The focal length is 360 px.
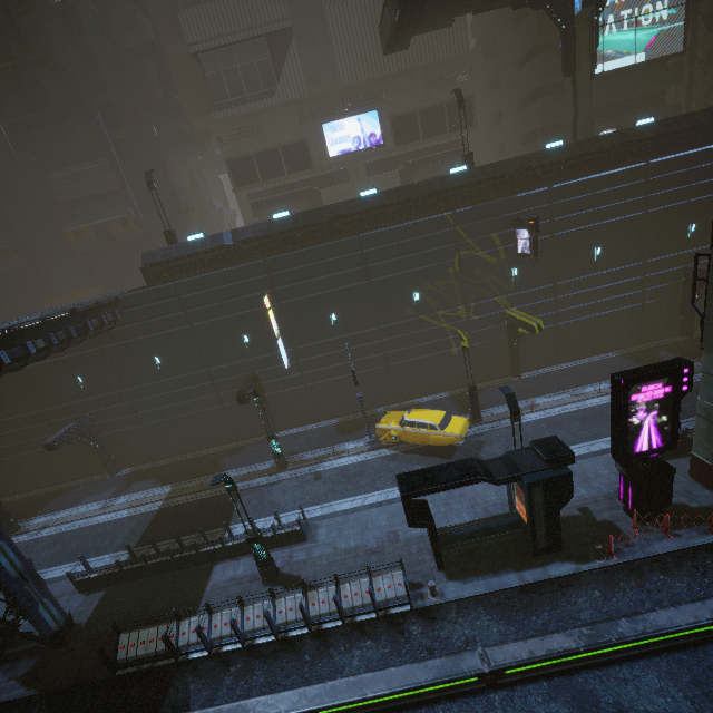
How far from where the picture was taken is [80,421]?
23.9m

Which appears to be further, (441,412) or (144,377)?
(144,377)

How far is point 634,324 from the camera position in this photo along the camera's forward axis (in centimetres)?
2514

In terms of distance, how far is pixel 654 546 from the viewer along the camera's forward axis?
12.3m

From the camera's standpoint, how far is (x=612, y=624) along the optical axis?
10.8 meters

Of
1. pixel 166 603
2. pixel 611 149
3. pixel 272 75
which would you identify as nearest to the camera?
pixel 166 603

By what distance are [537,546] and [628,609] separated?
2.97 metres

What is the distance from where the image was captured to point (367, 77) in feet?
105

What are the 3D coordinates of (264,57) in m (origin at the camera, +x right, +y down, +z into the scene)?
(-8.16, -26.55, 31.64)

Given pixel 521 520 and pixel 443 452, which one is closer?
pixel 521 520

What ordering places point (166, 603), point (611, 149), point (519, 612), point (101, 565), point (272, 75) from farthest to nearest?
point (272, 75)
point (611, 149)
point (101, 565)
point (166, 603)
point (519, 612)

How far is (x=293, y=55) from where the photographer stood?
3122 centimetres

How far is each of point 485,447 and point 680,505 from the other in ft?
25.6

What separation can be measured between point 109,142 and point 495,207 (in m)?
34.0

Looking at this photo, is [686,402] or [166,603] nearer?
[166,603]

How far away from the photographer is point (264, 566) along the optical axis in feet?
46.6

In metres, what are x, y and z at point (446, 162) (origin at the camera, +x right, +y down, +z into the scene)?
(8.70, -18.86, 34.59)

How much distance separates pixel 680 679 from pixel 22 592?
21.6m

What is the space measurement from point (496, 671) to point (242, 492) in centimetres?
1468

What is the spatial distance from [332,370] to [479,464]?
13.8m

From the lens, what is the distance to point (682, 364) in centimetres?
1122

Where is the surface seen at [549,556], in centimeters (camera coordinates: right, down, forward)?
(694, 718, 1280)

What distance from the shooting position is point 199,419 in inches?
1002
